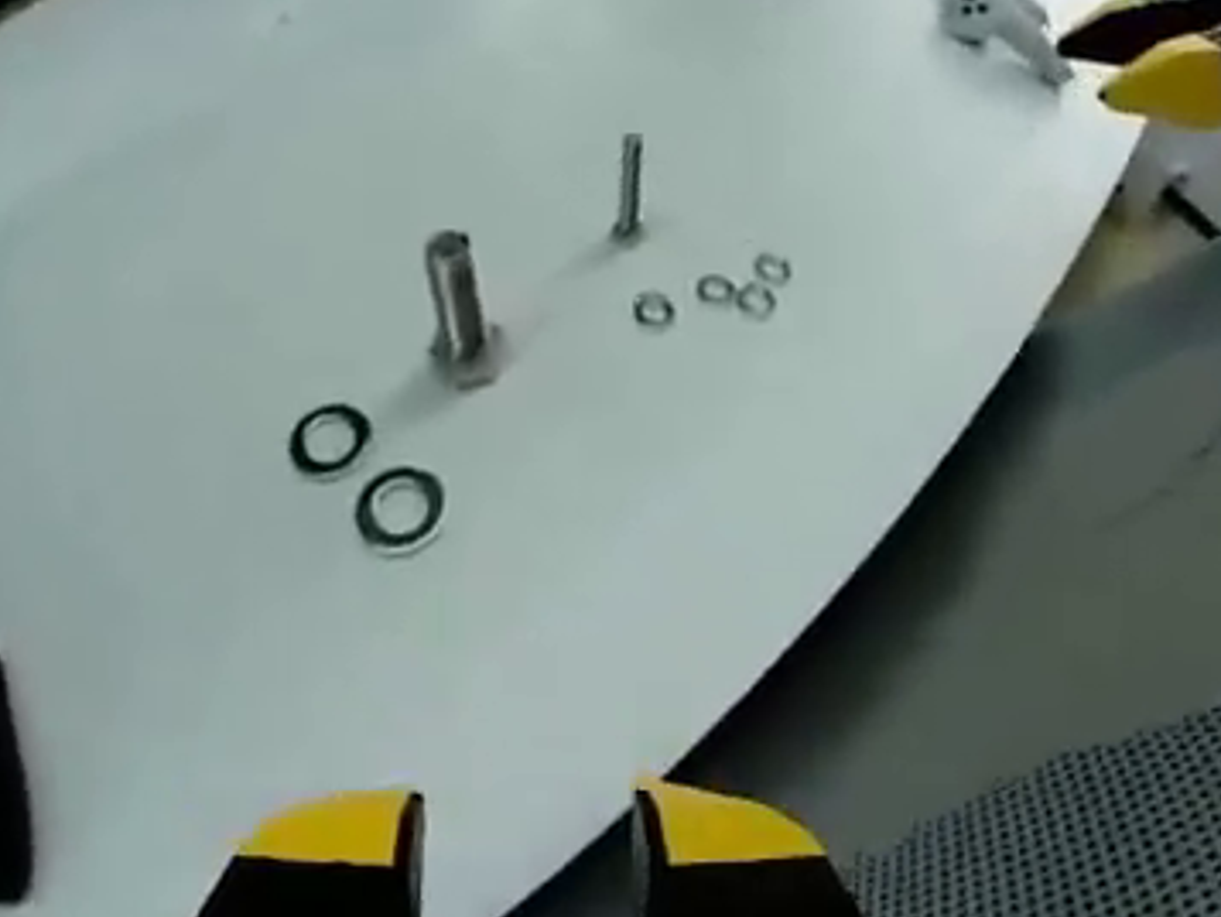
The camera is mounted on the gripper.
1. distance from camera to the washer at (x=384, y=480)?
It's about 28.3 centimeters away.
2. Not the length, the width: how wide is the washer at (x=384, y=480)?
Around 3.4 centimeters, I'd say.
